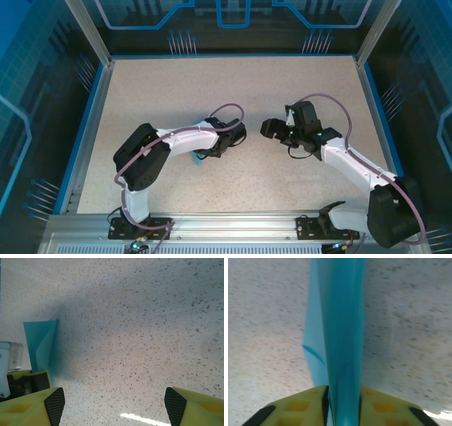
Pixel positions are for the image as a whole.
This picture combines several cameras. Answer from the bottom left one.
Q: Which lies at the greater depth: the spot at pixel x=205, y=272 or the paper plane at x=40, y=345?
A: the paper plane at x=40, y=345
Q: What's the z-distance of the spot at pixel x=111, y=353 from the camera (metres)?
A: 0.234 metres, roughly.
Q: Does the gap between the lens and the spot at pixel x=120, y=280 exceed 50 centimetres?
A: no
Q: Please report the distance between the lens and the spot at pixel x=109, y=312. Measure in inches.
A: The spot at pixel x=109, y=312 sits about 9.4 inches away.
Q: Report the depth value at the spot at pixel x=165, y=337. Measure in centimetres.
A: Close to 18.2 centimetres.
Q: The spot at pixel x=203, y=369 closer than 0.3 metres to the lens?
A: yes
